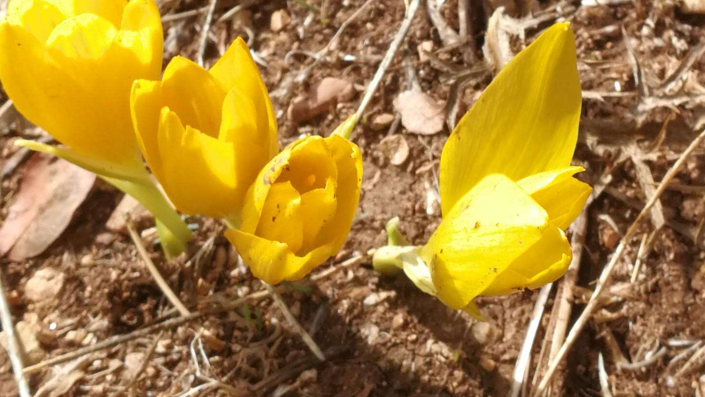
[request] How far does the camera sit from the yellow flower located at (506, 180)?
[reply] 27.3 cm.
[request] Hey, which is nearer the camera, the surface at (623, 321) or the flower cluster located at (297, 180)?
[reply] The flower cluster located at (297, 180).
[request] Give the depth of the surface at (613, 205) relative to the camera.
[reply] 34.1 cm.
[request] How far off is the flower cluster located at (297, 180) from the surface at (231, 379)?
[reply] 6.9 cm.
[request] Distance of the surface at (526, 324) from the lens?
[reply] 32.3 cm.
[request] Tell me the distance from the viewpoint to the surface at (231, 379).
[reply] 31.9 cm.
